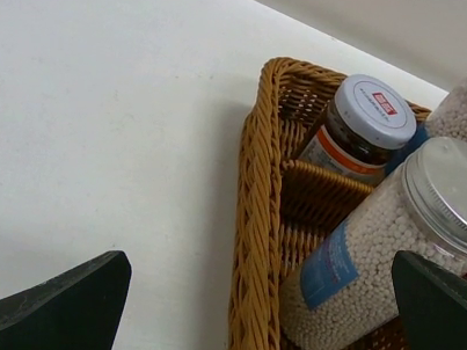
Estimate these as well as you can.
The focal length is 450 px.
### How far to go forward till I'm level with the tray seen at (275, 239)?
~7.1 cm

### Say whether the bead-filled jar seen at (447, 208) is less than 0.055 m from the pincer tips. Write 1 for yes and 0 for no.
0

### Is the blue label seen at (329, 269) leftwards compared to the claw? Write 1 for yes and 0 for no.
0

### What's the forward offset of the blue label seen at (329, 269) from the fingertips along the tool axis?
~4.7 cm

